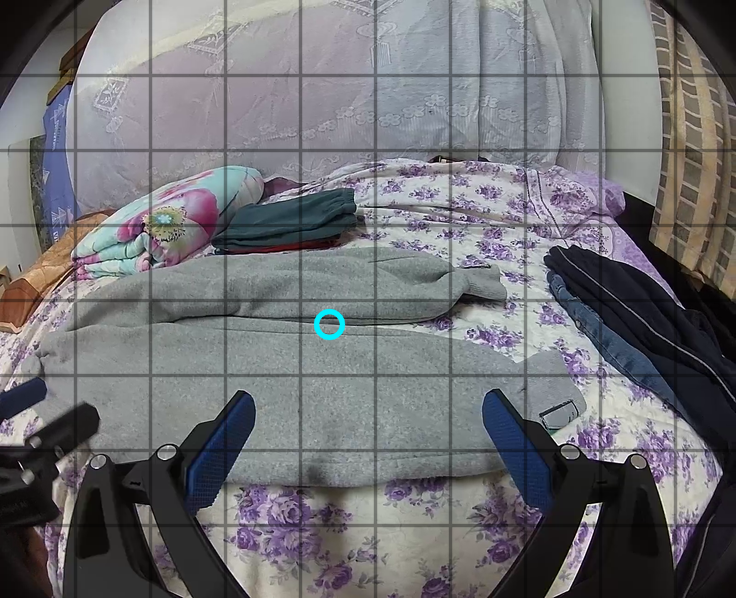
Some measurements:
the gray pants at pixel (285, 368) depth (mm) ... 241
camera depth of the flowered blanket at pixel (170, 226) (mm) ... 399
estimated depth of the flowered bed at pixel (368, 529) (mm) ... 137
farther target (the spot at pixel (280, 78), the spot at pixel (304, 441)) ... spot at pixel (280, 78)
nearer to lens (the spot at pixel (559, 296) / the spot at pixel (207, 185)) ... spot at pixel (559, 296)
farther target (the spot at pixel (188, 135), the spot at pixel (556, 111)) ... spot at pixel (188, 135)
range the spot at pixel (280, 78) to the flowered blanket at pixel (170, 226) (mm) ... 503
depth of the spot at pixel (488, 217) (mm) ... 547
